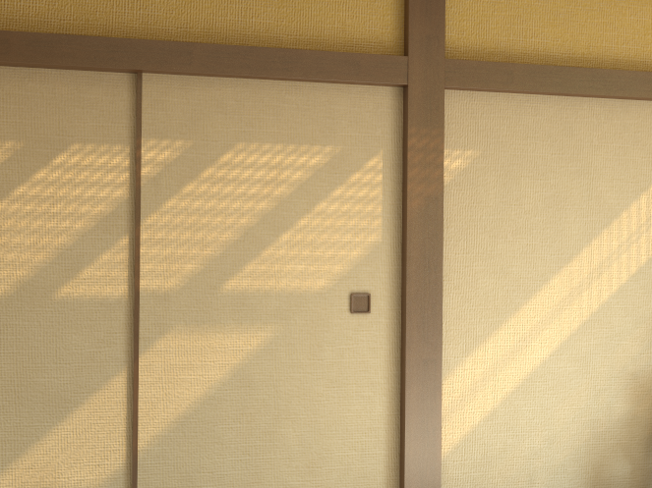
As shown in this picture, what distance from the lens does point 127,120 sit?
13.4 feet

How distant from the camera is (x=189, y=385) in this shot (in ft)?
13.5

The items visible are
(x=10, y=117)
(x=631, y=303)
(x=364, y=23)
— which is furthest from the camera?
(x=631, y=303)

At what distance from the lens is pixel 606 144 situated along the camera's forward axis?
4.57 m

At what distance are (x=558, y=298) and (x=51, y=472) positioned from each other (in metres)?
2.62

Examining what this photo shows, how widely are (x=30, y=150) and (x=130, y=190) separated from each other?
1.55 feet

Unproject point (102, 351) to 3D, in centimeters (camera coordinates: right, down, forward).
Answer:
(-103, 50, 407)

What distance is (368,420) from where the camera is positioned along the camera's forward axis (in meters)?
4.30

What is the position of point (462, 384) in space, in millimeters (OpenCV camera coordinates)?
(692, 712, 4397)

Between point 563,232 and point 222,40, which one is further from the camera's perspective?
point 563,232

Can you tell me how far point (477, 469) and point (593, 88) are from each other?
205 centimetres

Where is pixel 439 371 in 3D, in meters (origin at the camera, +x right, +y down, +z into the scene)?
(0.56, 0.63, 4.29)

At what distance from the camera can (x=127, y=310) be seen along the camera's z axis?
4.09m

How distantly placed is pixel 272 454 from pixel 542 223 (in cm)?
180

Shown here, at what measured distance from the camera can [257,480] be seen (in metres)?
4.18

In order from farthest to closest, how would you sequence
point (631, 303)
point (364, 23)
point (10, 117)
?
point (631, 303)
point (364, 23)
point (10, 117)

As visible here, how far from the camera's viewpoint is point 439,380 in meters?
4.29

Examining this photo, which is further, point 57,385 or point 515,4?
point 515,4

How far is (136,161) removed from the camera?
4.08 m

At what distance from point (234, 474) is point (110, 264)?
3.79 feet

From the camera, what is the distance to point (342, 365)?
14.0 ft

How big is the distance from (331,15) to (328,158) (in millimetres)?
704

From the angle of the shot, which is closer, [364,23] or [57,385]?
[57,385]
